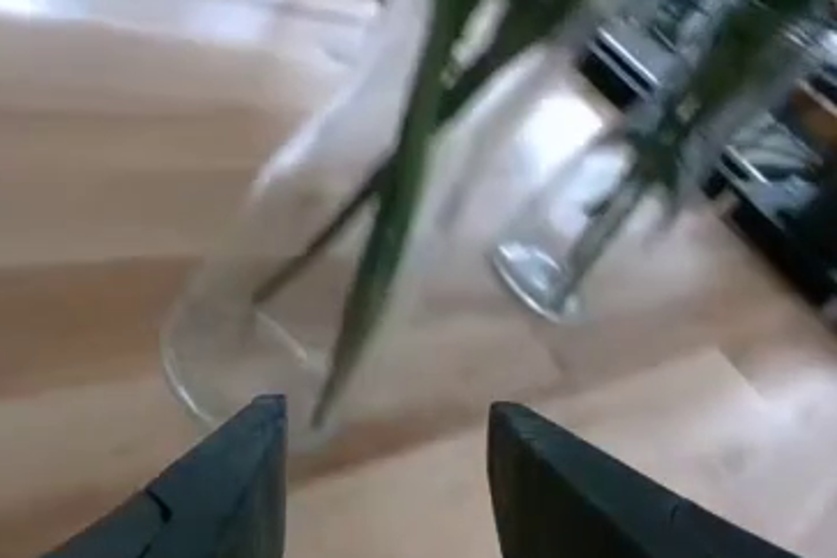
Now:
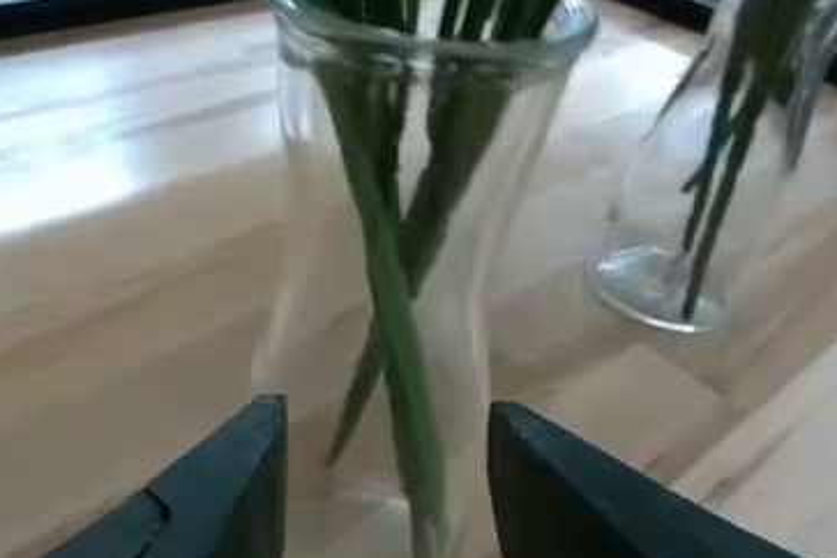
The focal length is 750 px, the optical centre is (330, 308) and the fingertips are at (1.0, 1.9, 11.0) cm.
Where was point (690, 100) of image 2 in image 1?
[611, 149]
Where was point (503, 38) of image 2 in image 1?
out of view
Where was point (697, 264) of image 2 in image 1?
[575, 274]
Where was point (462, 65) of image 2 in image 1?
out of view
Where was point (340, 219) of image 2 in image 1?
[389, 67]
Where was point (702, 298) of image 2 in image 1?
[570, 301]
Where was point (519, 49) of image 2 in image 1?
out of view
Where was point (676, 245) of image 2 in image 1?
[562, 258]
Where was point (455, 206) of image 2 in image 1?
[484, 93]
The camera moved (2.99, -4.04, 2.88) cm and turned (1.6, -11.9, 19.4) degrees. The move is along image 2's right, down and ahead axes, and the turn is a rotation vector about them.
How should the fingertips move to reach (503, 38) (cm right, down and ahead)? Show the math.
Match in image 1: out of view, so can't triangulate
Depth ≈ 11.0 cm
Right of the camera = (x - centre x) · depth / focal length = (503 - 330) · 11.0 / 750 = 2.5 cm
Down from the camera = (y - centre y) · depth / focal length = (38 - 308) · 11.0 / 750 = -4.0 cm
From the fingertips = (right, down, depth) - fingertips = (2.5, -4.0, 11.0) - (1.0, 1.9, 11.0) = (1.5, -5.9, 0.0) cm
If I closed now, would that point be between the fingertips? no
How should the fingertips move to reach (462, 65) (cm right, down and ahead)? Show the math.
Match in image 1: out of view, so can't triangulate
Depth ≈ 10.6 cm
Right of the camera = (x - centre x) · depth / focal length = (462 - 330) · 10.6 / 750 = 1.9 cm
Down from the camera = (y - centre y) · depth / focal length = (65 - 308) · 10.6 / 750 = -3.4 cm
From the fingertips = (right, down, depth) - fingertips = (1.9, -3.4, 10.6) - (1.0, 1.9, 11.0) = (0.9, -5.3, -0.4) cm
If I closed now, would that point be between the fingertips? no
